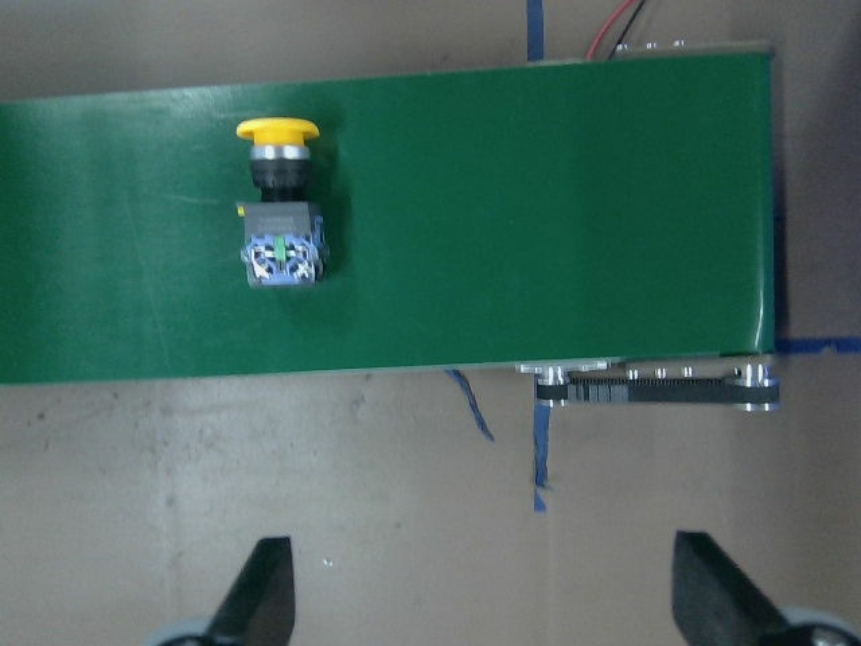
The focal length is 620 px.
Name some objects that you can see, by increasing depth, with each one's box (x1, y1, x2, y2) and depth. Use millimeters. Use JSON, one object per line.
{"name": "green conveyor belt", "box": [0, 54, 774, 382], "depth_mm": 321}
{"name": "blue tape strip", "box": [526, 0, 545, 62], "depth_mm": 381}
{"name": "blue tape strip", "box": [776, 336, 861, 354], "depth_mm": 391}
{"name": "blue tape strip", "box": [533, 402, 552, 513], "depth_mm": 401}

